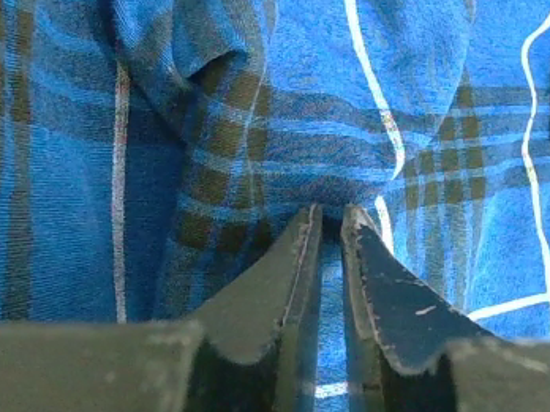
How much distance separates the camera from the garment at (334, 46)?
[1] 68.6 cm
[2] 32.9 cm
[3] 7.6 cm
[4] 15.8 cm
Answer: 4
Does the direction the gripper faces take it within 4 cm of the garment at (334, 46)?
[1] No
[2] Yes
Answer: 2
